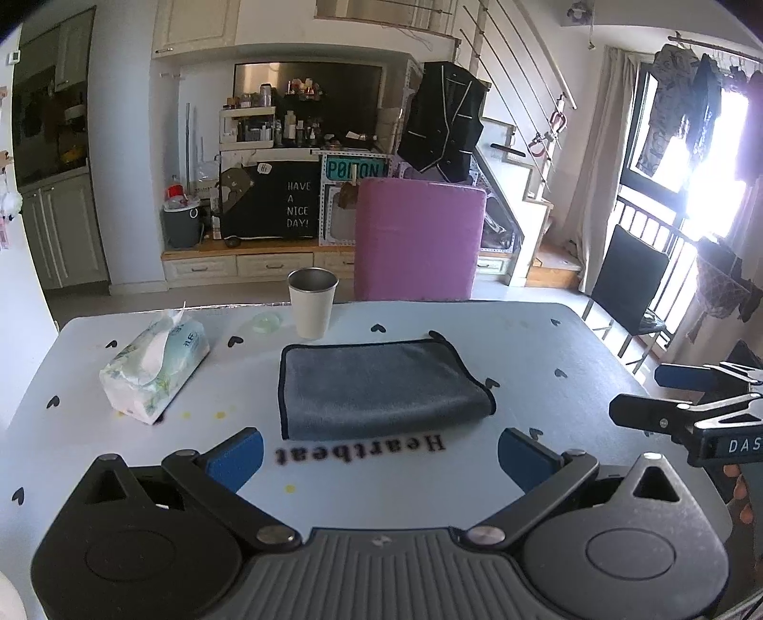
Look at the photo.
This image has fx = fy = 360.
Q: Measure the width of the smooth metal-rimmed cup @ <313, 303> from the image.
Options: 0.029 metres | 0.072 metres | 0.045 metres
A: 0.072 metres
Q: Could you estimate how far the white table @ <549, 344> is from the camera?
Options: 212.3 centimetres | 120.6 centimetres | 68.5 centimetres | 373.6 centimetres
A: 68.5 centimetres
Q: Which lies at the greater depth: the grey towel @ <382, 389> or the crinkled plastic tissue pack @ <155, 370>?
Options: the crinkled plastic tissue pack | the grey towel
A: the grey towel
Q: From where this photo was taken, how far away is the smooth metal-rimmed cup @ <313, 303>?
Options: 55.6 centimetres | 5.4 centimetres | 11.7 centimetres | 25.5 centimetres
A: 55.6 centimetres
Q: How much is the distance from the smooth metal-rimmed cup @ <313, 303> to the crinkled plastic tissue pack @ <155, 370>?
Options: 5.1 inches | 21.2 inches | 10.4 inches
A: 10.4 inches
